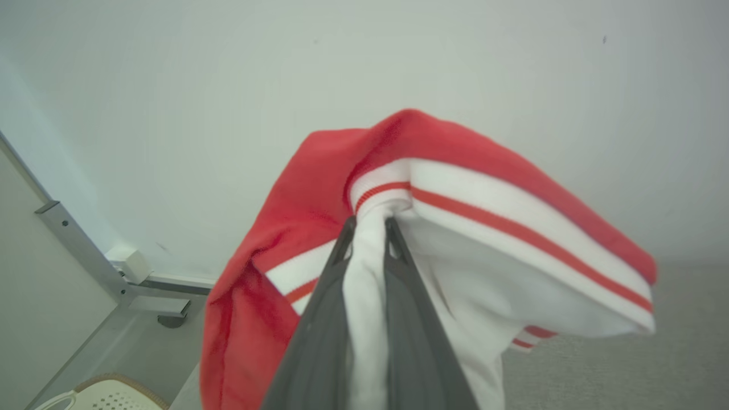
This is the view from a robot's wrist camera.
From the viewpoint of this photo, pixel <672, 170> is 36.9 cm away.
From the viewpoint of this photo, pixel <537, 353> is 24.9 cm away.
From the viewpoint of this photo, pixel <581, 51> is 32.0 cm away.
